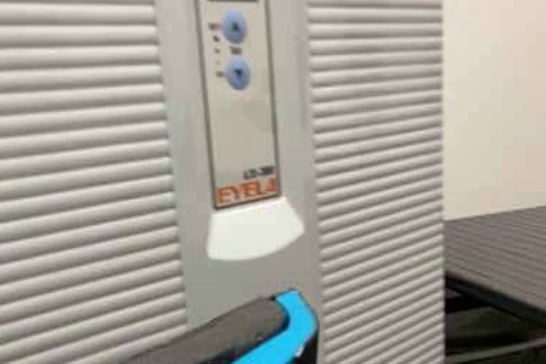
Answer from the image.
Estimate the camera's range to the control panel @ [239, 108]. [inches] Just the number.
10.4
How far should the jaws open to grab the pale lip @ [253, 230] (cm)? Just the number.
2.4
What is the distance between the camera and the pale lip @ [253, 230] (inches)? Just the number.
10.8
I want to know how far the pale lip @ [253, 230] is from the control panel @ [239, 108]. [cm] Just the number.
5.2
